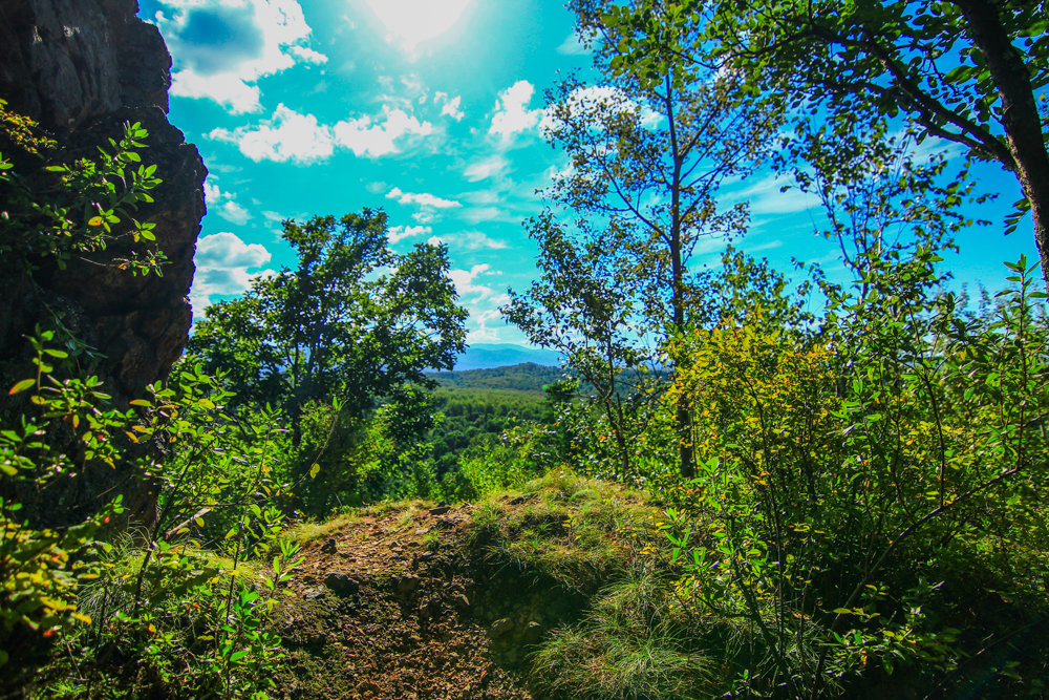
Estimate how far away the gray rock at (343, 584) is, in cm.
386.5
